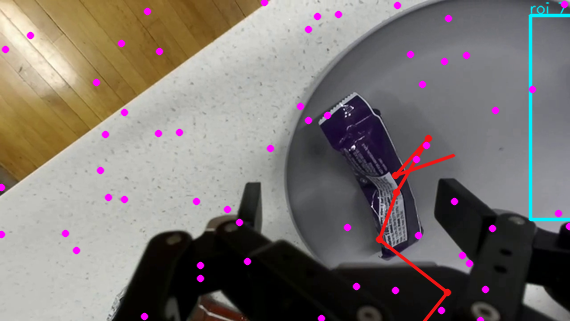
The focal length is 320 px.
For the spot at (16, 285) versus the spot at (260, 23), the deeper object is the spot at (16, 285).
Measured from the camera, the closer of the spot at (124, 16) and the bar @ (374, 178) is the bar @ (374, 178).
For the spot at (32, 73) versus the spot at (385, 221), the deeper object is the spot at (32, 73).
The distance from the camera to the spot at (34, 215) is 30 centimetres.
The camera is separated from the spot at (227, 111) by 25 centimetres.
